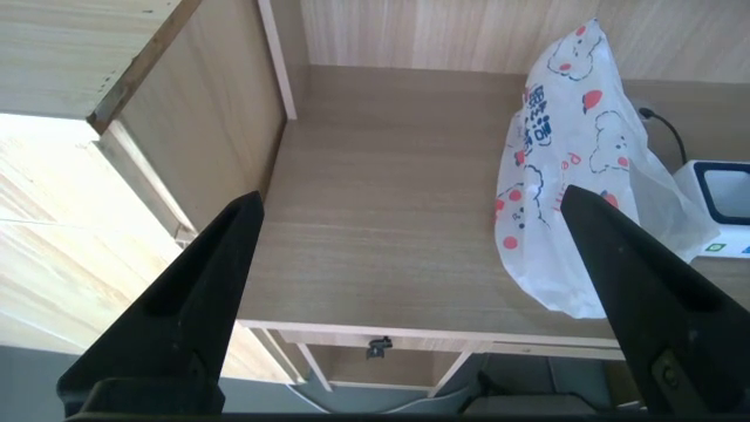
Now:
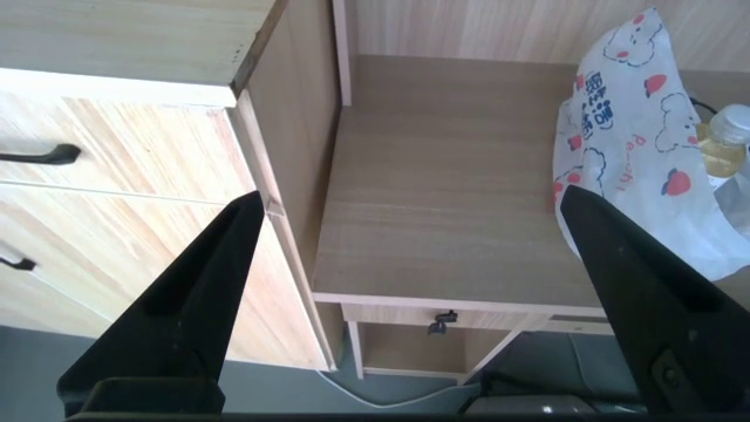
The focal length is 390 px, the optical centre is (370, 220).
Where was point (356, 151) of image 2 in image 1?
[297, 167]
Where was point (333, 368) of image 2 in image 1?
[300, 381]
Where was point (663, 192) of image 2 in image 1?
hidden
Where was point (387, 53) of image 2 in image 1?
[339, 63]
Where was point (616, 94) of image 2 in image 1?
[556, 109]
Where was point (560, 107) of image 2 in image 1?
[512, 118]
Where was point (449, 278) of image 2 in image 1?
[380, 303]
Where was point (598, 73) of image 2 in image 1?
[541, 86]
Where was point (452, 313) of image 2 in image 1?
[386, 339]
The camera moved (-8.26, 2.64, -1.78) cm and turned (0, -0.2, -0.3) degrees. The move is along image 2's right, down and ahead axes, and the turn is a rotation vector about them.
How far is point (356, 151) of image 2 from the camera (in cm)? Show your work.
In image 1: (297, 167)
Lens distortion: small
Without the rotation = (297, 167) rotated by (0, 0.2, 0.3) degrees = (299, 167)
Parallax in x = 299 - 356 = -57 px
Pixels from centre = 299 - 370 = -71 px
Depth = (focal length × move right - pixels from centre × move ahead) / parallax = (390 × (-8.26) - (-71) × (-1.78)) / (-57) = (-3221.4 - 126.38) / (-57) = -3347.78 / (-57) = 58.7 cm
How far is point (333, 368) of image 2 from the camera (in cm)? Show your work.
In image 1: (300, 381)
Lens distortion: small
Without the rotation = (300, 381) rotated by (0, 0.2, 0.3) degrees = (301, 381)
Parallax in x = 301 - 333 = -32 px
Pixels from centre = 301 - 370 = -69 px
Depth = (focal length × move right - pixels from centre × move ahead) / parallax = (390 × (-8.26) - (-69) × (-1.78)) / (-32) = (-3221.4 - 122.82) / (-32) = -3344.22 / (-32) = 104.5 cm
